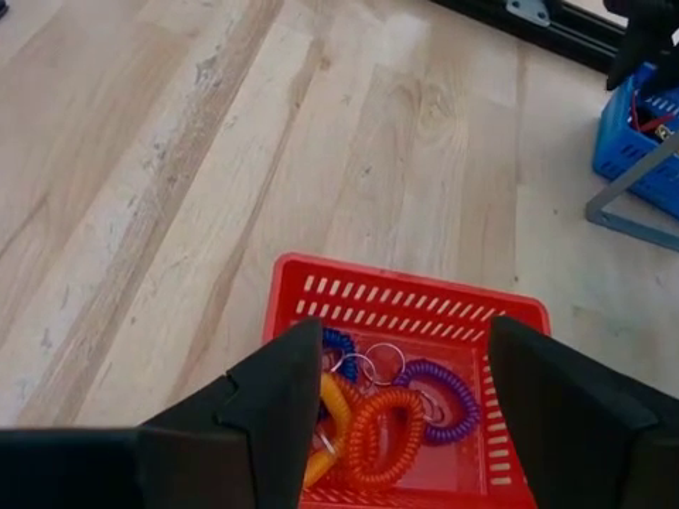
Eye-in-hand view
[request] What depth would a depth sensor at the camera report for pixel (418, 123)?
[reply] That's 38 centimetres.
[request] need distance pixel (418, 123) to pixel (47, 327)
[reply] approx 30 centimetres
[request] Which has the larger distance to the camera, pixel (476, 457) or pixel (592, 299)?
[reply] Pixel (592, 299) is deeper.
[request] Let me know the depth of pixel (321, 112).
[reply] 36 centimetres from the camera.
